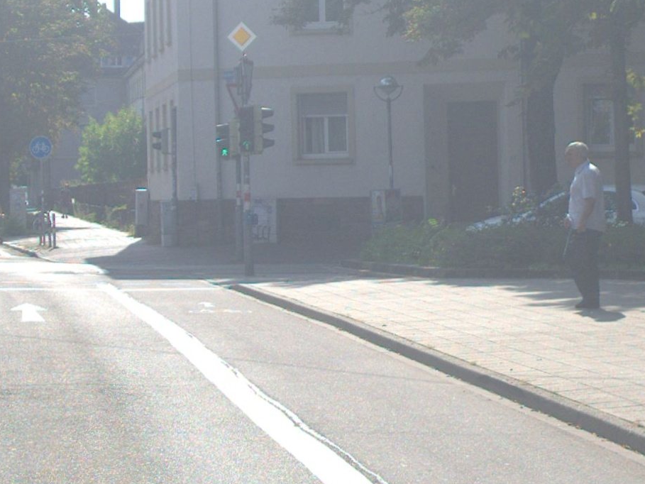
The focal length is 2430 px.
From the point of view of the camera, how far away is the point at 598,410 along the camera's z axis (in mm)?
15534

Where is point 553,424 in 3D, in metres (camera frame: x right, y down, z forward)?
(1.46, 1.14, 15.37)

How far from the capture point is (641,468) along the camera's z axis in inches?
521

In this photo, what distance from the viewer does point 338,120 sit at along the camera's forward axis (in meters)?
56.9

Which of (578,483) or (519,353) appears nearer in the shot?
(578,483)

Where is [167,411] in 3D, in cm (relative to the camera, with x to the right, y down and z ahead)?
(-104, 113, 1632)

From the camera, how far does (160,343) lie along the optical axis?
2302cm

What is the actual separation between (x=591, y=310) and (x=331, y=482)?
12841mm

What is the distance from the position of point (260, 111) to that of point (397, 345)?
2922 centimetres

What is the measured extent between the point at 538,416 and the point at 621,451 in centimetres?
209

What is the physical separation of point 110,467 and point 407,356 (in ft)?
28.3

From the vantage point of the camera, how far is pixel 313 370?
64.5 feet

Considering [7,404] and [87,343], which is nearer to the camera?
[7,404]

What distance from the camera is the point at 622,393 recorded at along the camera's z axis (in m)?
16.3

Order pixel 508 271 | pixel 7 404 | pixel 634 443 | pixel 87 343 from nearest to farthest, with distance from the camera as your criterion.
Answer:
pixel 634 443 < pixel 7 404 < pixel 87 343 < pixel 508 271

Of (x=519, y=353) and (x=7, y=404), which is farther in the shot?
(x=519, y=353)

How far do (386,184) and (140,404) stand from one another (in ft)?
130

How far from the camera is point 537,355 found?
20.0 metres

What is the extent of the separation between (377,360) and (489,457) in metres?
7.15

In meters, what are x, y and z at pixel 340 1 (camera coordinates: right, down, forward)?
(0.40, -5.54, 56.40)

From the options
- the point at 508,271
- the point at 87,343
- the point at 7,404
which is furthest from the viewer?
the point at 508,271

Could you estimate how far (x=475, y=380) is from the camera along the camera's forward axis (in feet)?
62.7

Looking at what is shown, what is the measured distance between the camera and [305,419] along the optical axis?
15879 millimetres
